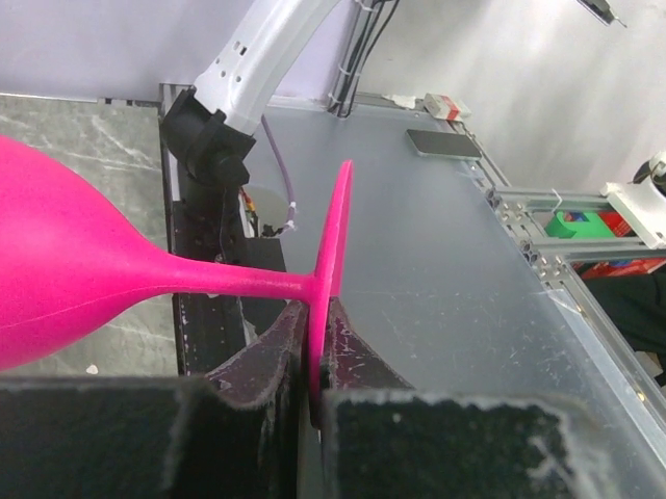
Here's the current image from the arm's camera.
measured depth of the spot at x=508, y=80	117 cm
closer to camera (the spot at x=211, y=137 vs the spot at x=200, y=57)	the spot at x=211, y=137
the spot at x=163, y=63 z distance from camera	70 cm
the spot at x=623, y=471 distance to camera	48 cm
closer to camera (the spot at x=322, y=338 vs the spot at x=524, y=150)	the spot at x=322, y=338
